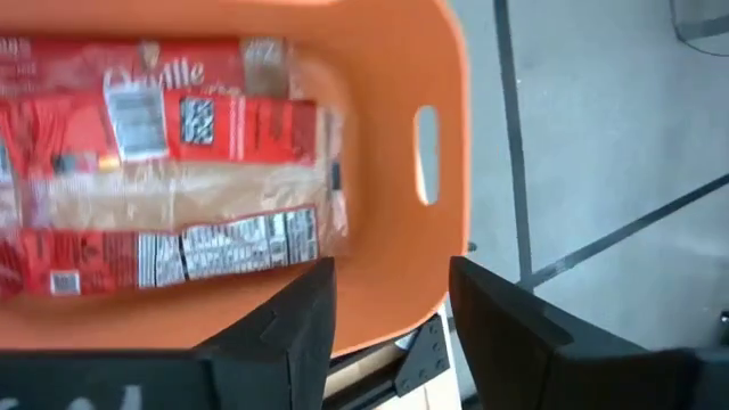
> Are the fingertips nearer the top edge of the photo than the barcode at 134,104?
Nope.
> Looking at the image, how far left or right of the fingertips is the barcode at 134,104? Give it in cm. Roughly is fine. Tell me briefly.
14cm to the left or so.
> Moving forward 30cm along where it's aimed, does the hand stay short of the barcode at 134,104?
Nope
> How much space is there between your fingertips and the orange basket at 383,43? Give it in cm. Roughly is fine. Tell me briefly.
Distance is 16cm.
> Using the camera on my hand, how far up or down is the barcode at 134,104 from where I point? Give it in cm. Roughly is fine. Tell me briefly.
4cm up.
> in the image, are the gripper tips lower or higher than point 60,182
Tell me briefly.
In the image, the gripper tips appear lower than point 60,182.
